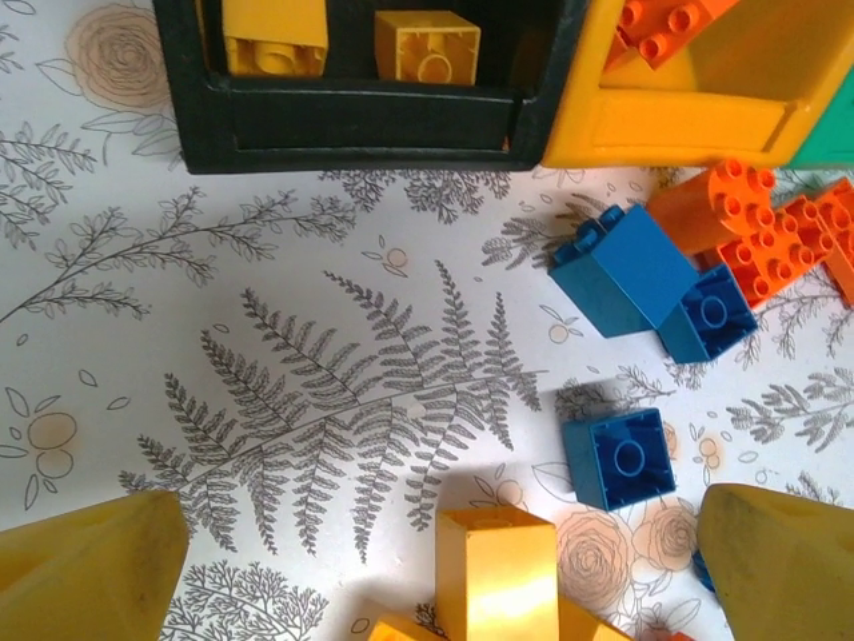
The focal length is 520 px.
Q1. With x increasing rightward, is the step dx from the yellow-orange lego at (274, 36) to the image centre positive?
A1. yes

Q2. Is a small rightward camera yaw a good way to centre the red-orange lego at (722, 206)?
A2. yes

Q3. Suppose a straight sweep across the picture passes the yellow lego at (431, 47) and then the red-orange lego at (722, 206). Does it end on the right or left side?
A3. right

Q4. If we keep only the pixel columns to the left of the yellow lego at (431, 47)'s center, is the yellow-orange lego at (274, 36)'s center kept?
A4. yes

